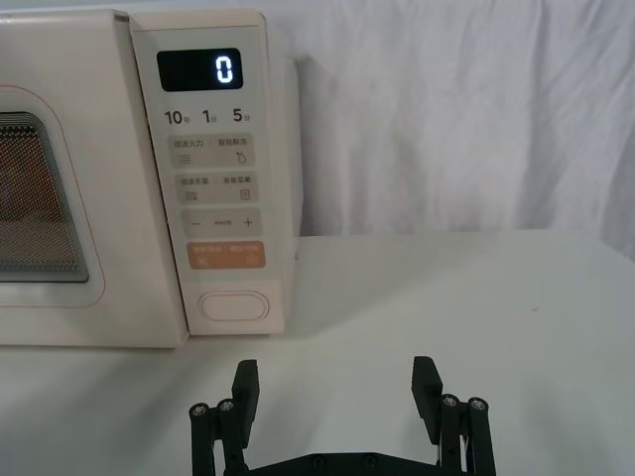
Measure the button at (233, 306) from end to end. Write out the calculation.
True size ≈ 5.4 cm
Endpoints: (200, 306), (268, 306)
Apparent size = 268 - 200 = 68 px
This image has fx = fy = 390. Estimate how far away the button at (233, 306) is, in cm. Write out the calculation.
Distance from the camera = focal length * true size / apparent size = 390 * 5.4 / 68 = 31.0 cm
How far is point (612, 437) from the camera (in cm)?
24.5
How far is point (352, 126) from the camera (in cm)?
55.4
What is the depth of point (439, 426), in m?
0.14
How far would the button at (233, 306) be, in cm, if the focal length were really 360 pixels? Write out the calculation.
Distance from the camera = focal length * true size / apparent size = 360 * 5.4 / 68 = 28.6 cm
